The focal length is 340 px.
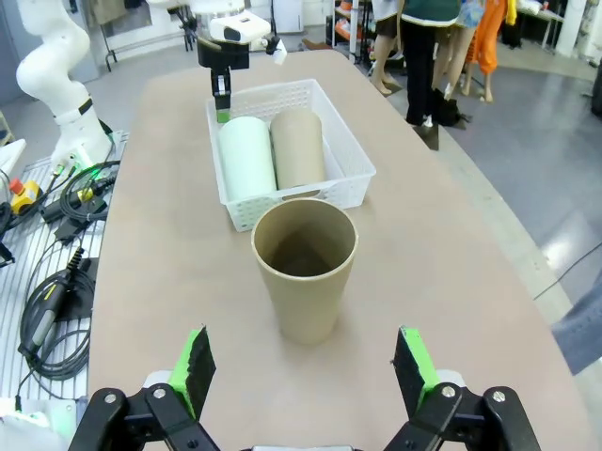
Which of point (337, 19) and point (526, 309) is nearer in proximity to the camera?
point (526, 309)

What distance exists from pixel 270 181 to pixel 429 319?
273mm

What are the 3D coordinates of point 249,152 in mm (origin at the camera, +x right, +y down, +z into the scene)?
(-75, -121, 468)

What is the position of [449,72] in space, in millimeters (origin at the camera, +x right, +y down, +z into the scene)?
(977, -1112, 1964)

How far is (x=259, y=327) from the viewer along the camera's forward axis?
39.1 cm

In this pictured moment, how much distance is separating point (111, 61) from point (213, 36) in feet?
12.85

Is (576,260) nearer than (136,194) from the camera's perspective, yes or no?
No

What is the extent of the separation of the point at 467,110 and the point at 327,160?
7.565 feet

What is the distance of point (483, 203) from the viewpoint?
67.02 inches

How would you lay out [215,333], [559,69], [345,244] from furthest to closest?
[559,69]
[215,333]
[345,244]

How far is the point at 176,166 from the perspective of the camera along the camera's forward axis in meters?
0.59

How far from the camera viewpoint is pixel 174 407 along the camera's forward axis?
0.08 m

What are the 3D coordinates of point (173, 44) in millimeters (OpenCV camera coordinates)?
(-1517, -2268, 3352)

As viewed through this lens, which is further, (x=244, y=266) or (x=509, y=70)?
(x=509, y=70)

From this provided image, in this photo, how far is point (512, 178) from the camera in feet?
6.04

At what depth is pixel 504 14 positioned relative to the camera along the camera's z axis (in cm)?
182.4

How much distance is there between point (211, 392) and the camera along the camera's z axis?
1.116 ft

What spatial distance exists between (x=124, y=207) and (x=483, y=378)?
587 mm

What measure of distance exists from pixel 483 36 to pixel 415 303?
8.383 feet

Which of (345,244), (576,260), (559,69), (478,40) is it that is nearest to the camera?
(345,244)

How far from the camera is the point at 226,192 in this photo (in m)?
0.46

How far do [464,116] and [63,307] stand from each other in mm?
2579

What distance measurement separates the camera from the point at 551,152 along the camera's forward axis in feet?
6.66
